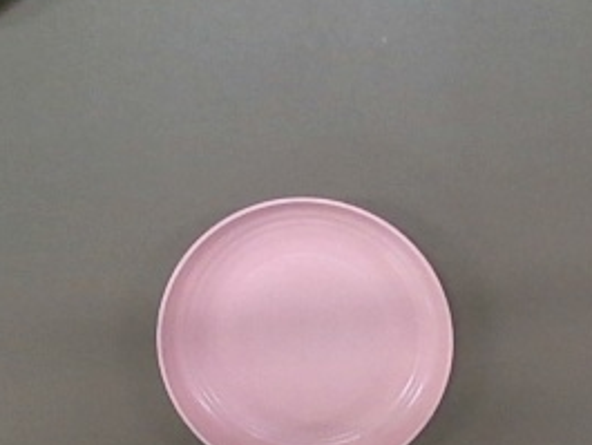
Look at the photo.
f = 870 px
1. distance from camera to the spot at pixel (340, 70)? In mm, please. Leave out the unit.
576
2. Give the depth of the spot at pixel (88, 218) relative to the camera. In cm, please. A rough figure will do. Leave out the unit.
60
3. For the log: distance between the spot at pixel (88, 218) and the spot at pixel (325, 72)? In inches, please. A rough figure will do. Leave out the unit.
7
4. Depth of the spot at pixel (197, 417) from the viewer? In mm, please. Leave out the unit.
593
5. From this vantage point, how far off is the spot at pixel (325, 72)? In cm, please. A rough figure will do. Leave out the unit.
58
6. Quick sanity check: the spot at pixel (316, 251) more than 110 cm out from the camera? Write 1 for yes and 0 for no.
0
